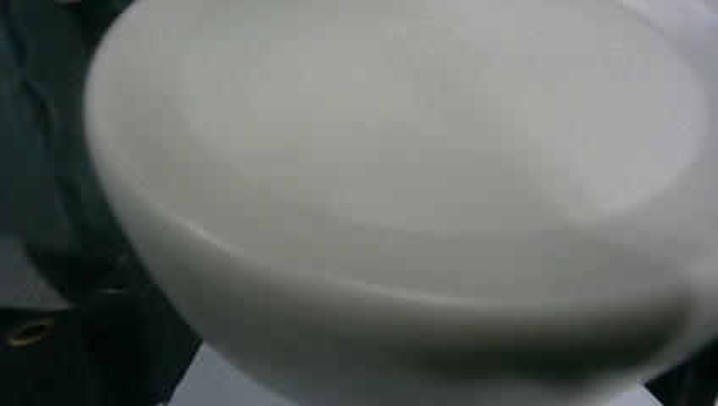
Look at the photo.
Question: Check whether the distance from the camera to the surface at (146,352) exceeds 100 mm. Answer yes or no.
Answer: no

